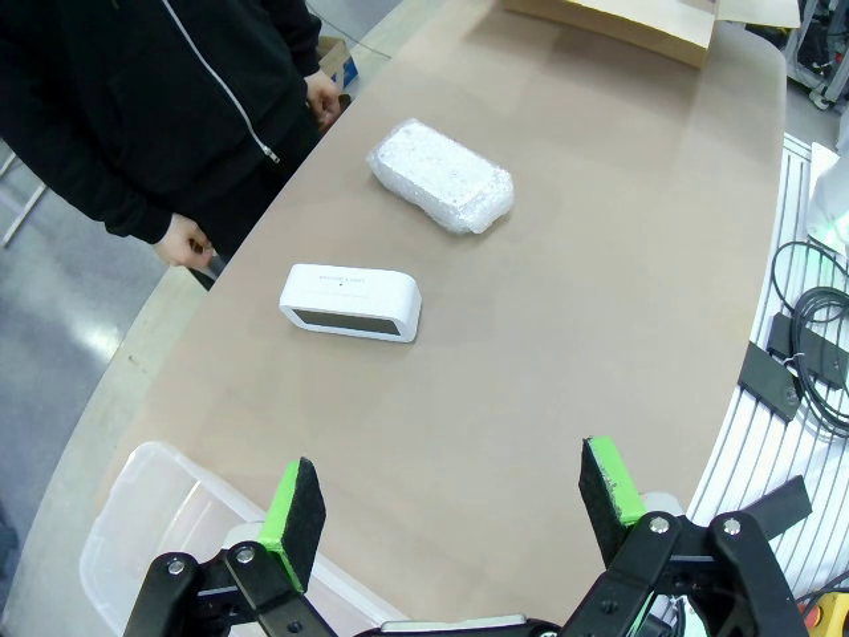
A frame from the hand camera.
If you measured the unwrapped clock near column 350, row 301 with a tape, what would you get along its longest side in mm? 141 millimeters
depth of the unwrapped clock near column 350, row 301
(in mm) 450 millimeters
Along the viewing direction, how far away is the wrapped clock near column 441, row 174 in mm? 508 millimeters
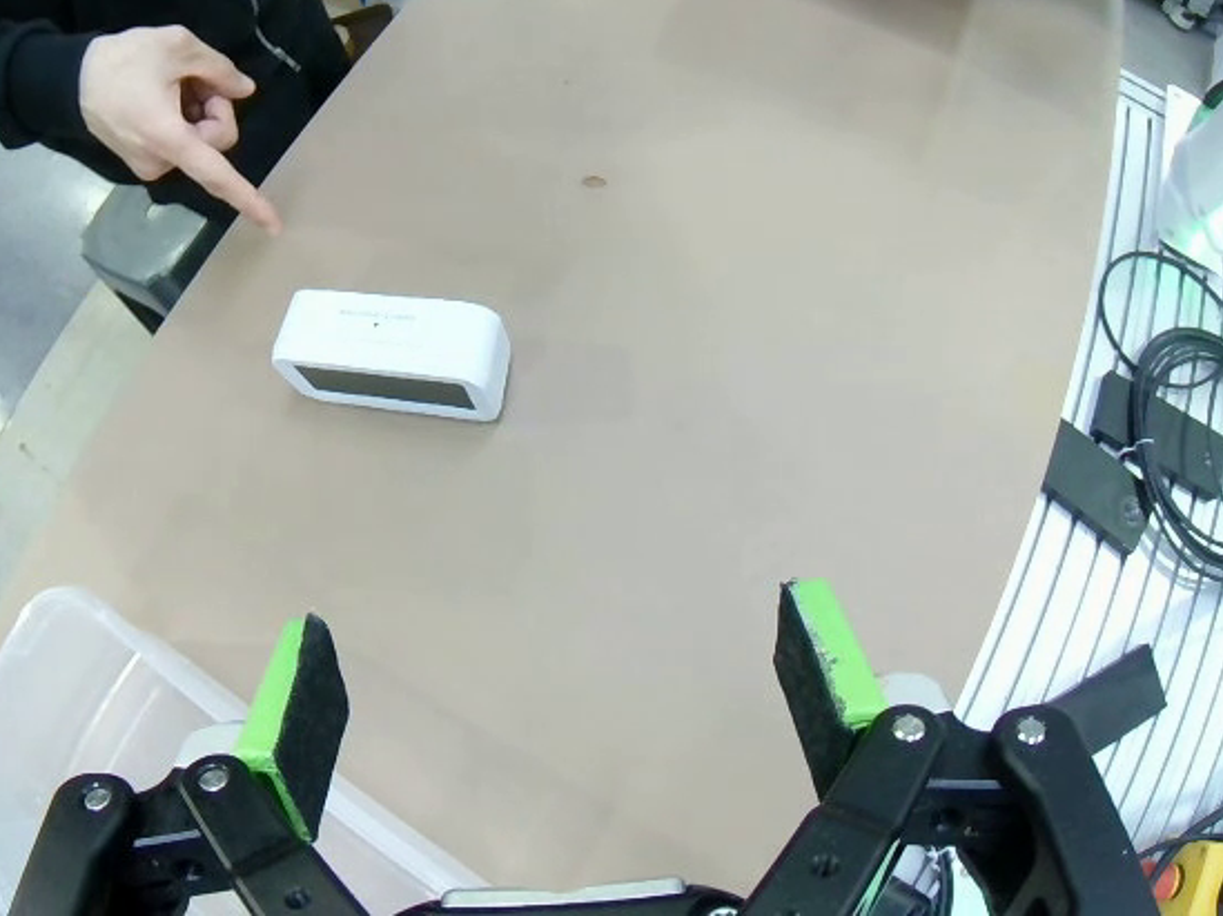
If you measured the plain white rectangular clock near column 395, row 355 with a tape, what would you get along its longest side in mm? 140 millimeters
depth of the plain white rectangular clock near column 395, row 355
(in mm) 450 millimeters
